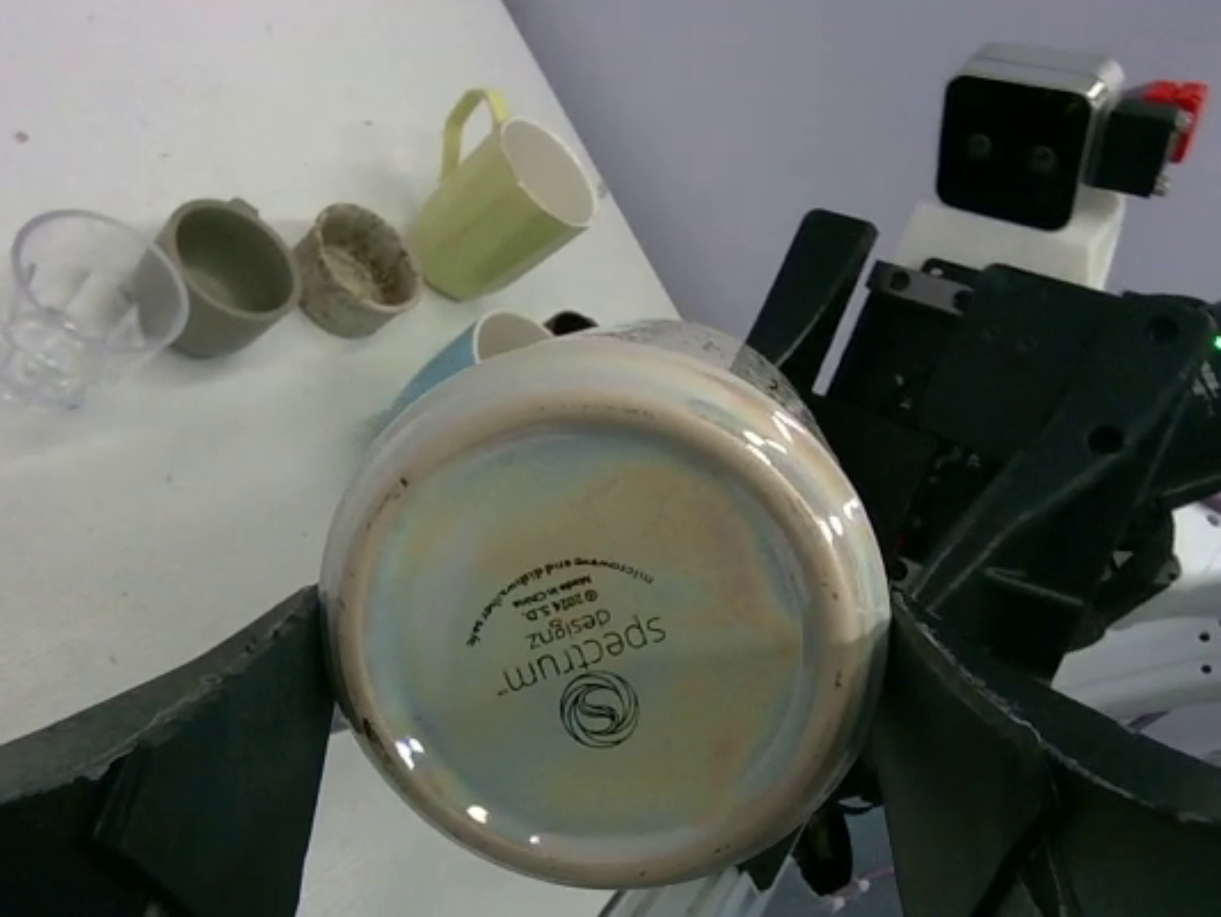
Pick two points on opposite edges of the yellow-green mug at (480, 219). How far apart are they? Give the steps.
Real size ≈ 13.1 cm
Endpoints: (430, 287), (548, 130)
Size in the image = sqrt((548 - 430)^2 + (287 - 130)^2) = 196 px
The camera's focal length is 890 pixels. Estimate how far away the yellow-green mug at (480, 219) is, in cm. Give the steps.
Distance = focal length * real size / size in the image = 890 * 13.1 / 196 = 59.5 cm
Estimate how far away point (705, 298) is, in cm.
91.3
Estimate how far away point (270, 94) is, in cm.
56.8
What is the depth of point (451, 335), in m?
0.60
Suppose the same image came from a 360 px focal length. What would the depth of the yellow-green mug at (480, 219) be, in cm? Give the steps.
Distance = focal length * real size / size in the image = 360 * 13.1 / 196 = 24.1 cm
